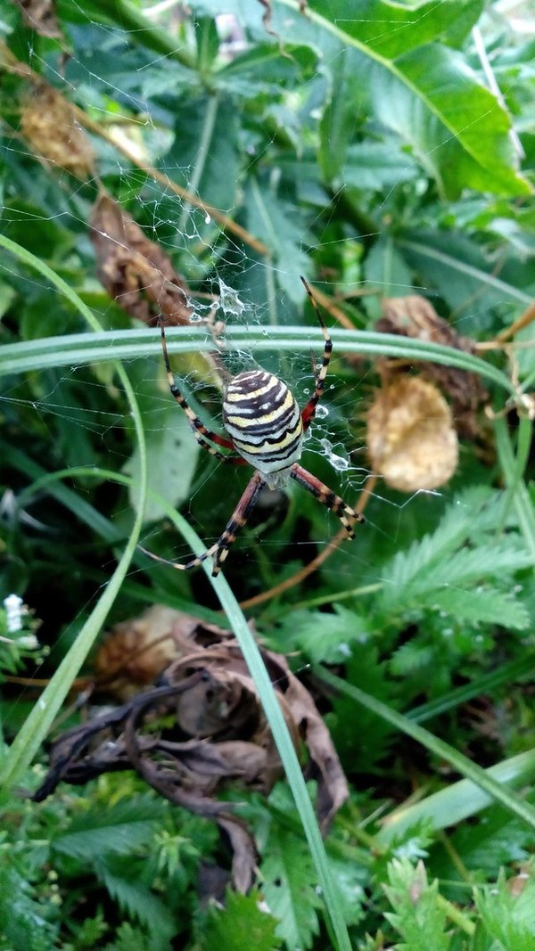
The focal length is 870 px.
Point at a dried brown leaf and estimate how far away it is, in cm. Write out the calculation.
Position in the image: (197, 725)
Endpoints: (100, 683), (346, 785)
Span in pixels = sqrt((346 - 100)**2 + (785 - 683)**2) = 266 px
Real span ~ 4.3 cm
Distance from the camera = focal length * real span / span in pixels = 870 * 4.3 / 266 = 14.1 cm
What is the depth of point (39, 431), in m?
0.187
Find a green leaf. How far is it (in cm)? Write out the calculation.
Position in the image: (449, 122)
Endpoints: (396, 61), (512, 194)
Span in pixels = sqrt((512 - 396)**2 + (194 - 61)**2) = 176 px
Real span ~ 3.2 cm
Distance from the camera = focal length * real span / span in pixels = 870 * 3.2 / 176 = 15.8 cm
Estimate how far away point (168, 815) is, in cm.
13.7
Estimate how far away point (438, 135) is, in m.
0.158
